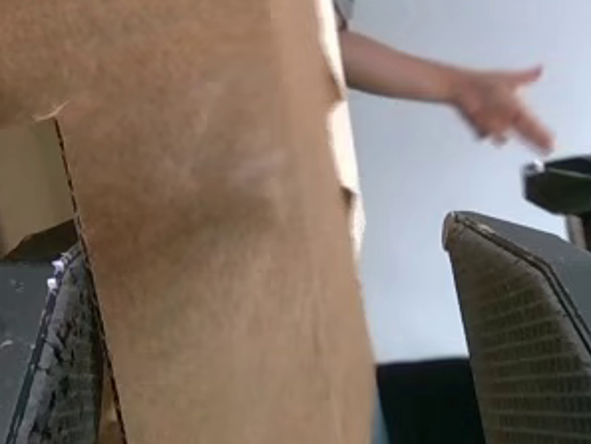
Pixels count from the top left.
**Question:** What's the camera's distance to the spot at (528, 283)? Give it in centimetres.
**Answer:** I'd estimate 8.2 centimetres.

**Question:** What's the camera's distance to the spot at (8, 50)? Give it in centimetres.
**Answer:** I'd estimate 8.0 centimetres.

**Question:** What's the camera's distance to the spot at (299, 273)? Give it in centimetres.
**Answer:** I'd estimate 10.6 centimetres.

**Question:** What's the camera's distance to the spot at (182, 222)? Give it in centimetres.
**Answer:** I'd estimate 9.5 centimetres.

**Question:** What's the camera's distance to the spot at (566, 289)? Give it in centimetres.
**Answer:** I'd estimate 7.6 centimetres.

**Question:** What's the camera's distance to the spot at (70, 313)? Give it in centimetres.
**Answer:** I'd estimate 7.5 centimetres.

